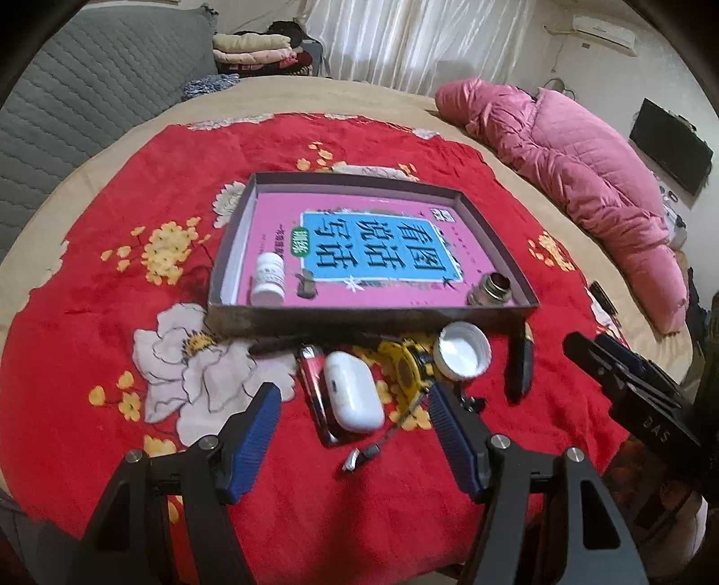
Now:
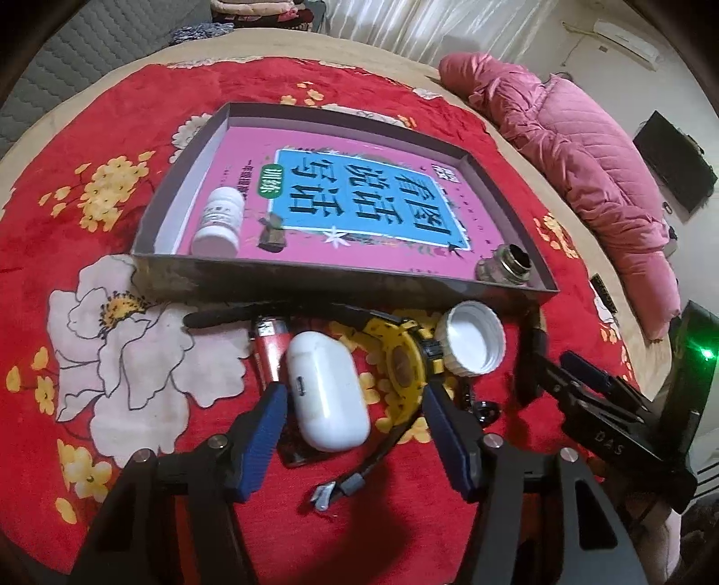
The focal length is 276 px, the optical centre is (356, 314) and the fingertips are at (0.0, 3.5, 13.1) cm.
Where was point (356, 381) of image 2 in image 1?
[374, 386]
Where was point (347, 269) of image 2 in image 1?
[363, 309]
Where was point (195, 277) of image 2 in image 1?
[254, 319]
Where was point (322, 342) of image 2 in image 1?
[347, 358]
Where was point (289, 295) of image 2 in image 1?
[322, 329]
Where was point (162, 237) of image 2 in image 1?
[225, 291]
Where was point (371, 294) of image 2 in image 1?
[382, 324]
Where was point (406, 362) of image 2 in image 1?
[407, 369]
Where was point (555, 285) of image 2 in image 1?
[537, 300]
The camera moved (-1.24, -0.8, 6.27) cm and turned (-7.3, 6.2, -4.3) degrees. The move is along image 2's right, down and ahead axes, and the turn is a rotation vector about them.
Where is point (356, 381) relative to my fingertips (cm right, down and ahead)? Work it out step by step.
Match in image 1: (374, 386)
Lens distortion: small
With the camera's turn undone = (374, 386) rotated by (7.3, -6.2, 4.3) degrees = (340, 349)
Parallax in y = 349 - 381 = -32 px
Pixels from centre = 349 - 314 = 35 px
Depth = (focal length · move down - pixels from centre · move ahead) / parallax = (276 · (-0.8) - 35 · 6.27) / (-32) = (-220.8 - 219.45) / (-32) = -440.25 / (-32) = 13.8 cm
Right of the camera = (x - centre x) · depth / focal length = (356 - 356) · 13.8 / 276 = 0.0 cm
Down from the camera = (y - centre y) · depth / focal length = (381 - 314) · 13.8 / 276 = 3.4 cm
Offset = (right, down, depth) - fingertips = (0.0, 3.4, 13.8) - (0.0, 3.5, 13.1) = (0.0, -0.1, 0.7) cm
Would closing now pinch that exact spot? maybe
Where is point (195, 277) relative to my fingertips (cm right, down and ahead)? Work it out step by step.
Match in image 1: (254, 319)
Lens distortion: too large to triangulate
Depth by eye ≈ 11.9 cm
Right of the camera ≈ -7.9 cm
Down from the camera ≈ -1.8 cm
Offset = (right, down, depth) - fingertips = (-7.9, -1.8, 11.9) - (0.0, 3.5, 13.1) = (-7.9, -5.3, -1.2) cm
Would closing now pinch that exact spot? no
